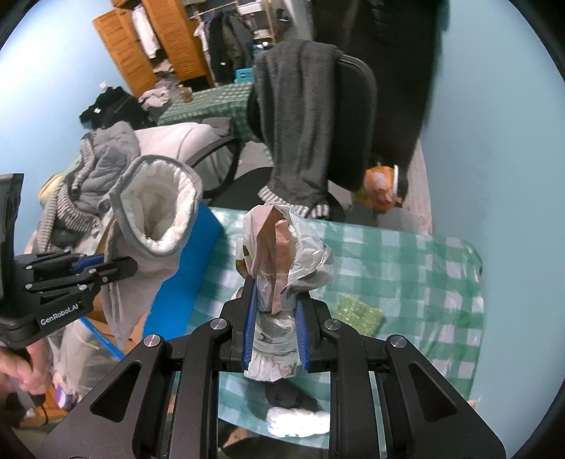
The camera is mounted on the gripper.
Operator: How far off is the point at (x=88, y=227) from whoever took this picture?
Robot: 914 mm
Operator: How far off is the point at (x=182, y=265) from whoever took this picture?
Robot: 325 mm
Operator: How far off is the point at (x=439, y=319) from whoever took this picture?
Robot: 253 mm
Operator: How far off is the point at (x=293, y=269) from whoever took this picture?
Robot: 107 mm
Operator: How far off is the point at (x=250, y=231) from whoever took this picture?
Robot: 122 mm
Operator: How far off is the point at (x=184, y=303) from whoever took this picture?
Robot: 339 mm
